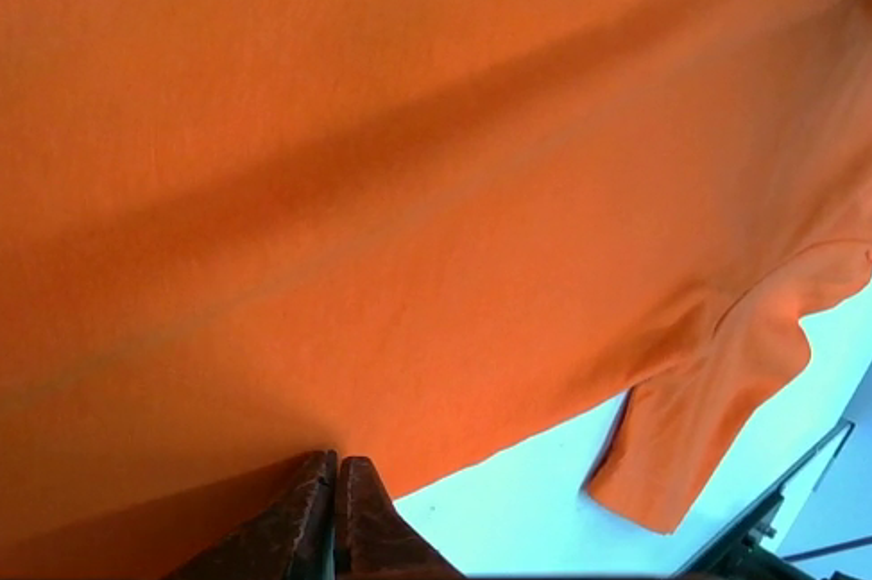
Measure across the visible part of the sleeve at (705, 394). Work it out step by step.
Actual size ≈ 15.2 cm
Endpoints: (612, 511), (827, 243)
Size in pixels = sqrt((827 - 612)^2 + (511 - 243)^2) = 344 px
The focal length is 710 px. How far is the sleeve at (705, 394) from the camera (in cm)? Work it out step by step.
Depth = focal length * actual size / size in pixels = 710 * 15.2 / 344 = 31.4 cm
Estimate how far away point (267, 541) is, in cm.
9.6
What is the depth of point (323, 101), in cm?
10.9
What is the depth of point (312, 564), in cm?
8.8
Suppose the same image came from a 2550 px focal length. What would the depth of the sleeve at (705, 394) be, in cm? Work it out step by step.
Depth = focal length * actual size / size in pixels = 2550 * 15.2 / 344 = 112.7 cm
